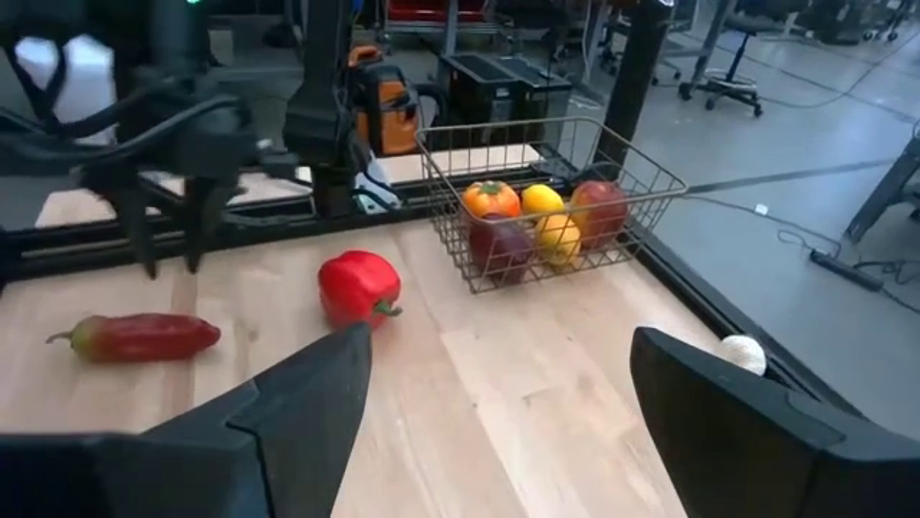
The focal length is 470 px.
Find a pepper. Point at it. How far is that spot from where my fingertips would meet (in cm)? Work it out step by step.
Where the fingertips would meet: pixel (507, 340), depth: about 10.9 cm
Pepper: pixel (360, 279), depth: about 45.3 cm
Forward = object depth - fingertip depth = 45.3 - 10.9 = 34.4 cm
Right of the fingertips: about -11.1 cm
Down from the fingertips: about 0.0 cm
Distance = sqrt(forward^2 + right^2 + down^2) = sqrt(34.4^2 + (-11.1)^2 + 0.0^2) = 36.1 cm
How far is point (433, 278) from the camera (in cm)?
56.7
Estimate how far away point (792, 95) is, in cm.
406.8
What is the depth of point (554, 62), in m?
3.643
